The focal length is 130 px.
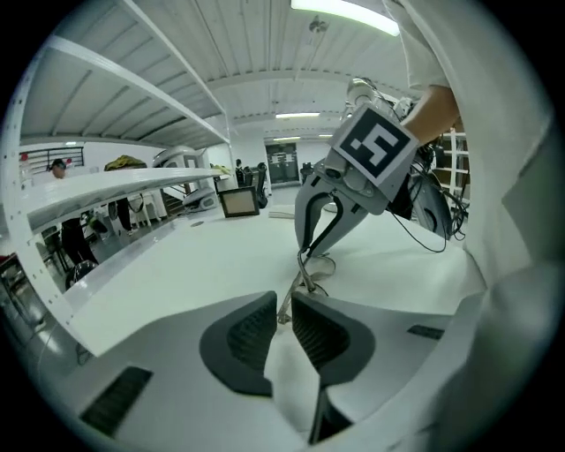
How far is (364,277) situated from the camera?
170 mm

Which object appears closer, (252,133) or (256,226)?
(256,226)

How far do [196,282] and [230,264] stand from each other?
7.0cm

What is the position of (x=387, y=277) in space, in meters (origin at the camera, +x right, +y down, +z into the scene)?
(0.156, 0.080, 0.159)

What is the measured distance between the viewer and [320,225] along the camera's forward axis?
359 mm

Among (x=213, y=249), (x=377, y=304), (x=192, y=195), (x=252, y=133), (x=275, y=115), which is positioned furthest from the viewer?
(x=252, y=133)

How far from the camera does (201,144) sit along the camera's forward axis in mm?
1328

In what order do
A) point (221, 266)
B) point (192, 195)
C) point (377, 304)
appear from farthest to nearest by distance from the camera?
point (192, 195) > point (221, 266) > point (377, 304)

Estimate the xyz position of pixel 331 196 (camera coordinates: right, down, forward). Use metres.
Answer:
(0.067, -0.037, 0.170)

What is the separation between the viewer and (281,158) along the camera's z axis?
4.684 m

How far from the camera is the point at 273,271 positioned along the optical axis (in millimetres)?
211

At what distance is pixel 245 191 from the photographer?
473mm

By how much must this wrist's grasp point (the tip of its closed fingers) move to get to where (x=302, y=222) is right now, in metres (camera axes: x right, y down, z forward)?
(0.022, -0.056, 0.078)

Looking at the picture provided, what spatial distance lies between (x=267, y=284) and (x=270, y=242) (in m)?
0.126

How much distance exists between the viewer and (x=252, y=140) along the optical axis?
436.3cm

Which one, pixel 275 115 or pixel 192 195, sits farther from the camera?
pixel 275 115

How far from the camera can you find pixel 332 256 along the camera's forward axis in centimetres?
22.9

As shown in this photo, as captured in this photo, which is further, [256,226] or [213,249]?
[256,226]

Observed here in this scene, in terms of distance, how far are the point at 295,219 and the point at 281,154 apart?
5134 mm

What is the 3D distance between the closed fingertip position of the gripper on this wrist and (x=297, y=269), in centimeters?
10.2

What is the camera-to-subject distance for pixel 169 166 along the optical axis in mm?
795

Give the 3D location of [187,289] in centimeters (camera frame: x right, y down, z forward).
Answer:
(-15.4, 10.7, 17.9)

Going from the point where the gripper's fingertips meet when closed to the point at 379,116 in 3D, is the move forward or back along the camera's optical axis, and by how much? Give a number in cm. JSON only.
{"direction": "back", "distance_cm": 2.1}

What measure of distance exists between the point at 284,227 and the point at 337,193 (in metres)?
0.224

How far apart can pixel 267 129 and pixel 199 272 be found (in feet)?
17.582

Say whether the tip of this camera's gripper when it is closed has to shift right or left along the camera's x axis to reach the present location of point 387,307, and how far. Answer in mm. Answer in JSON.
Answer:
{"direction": "right", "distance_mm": 119}

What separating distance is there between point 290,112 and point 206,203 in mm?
3978
